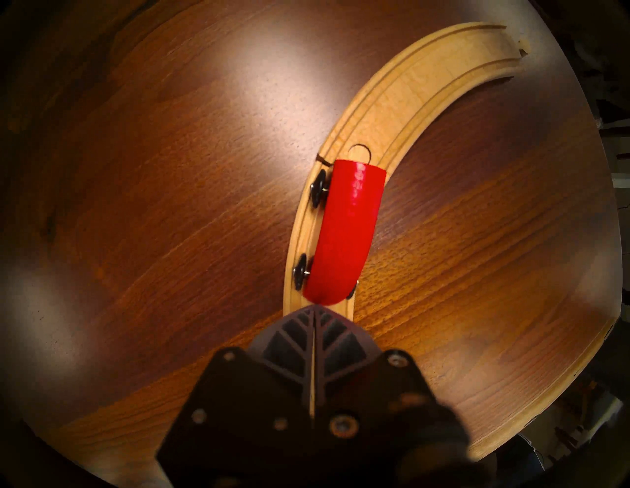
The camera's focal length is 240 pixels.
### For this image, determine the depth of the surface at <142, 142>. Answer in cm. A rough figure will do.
12 centimetres

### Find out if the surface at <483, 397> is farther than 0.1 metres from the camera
yes

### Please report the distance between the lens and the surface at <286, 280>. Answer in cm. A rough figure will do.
14 centimetres

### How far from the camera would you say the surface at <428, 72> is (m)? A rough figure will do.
0.12 metres

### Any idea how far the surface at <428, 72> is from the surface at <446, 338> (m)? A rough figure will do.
0.17 metres

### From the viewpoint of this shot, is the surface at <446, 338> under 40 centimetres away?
yes

